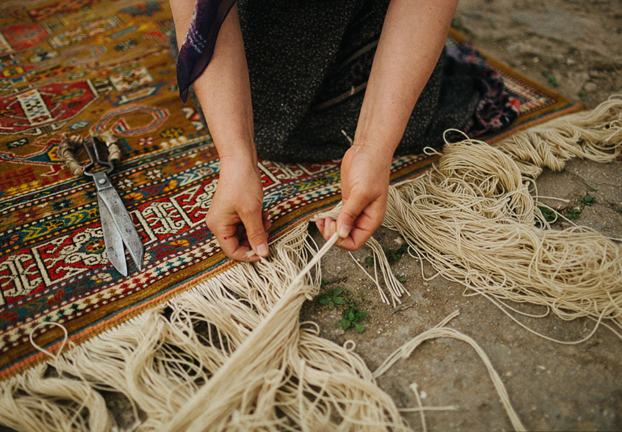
Work out how far the scissors at (107, 201) is from the rope-wrapped handle at (78, 142).
Around 16.1 centimetres

Camera distance of the metal scissor blade at (123, 224)?
Around 58.6 centimetres

